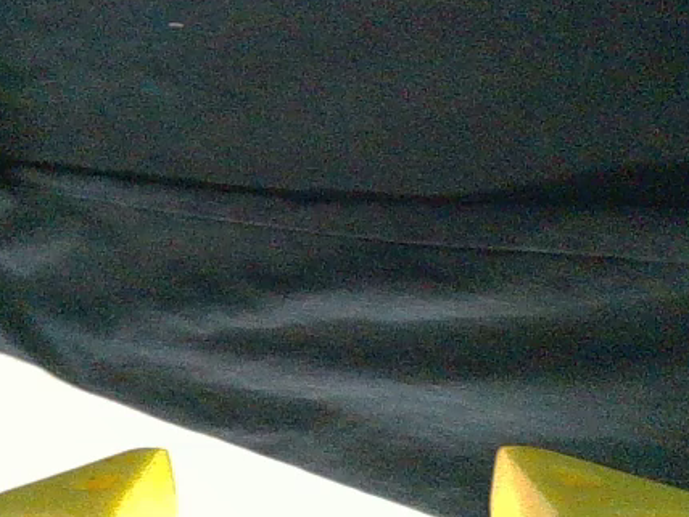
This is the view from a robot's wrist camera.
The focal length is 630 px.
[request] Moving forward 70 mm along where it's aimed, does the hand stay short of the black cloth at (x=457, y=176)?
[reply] Yes
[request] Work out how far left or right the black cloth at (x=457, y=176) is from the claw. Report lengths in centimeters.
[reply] 3.8 cm right
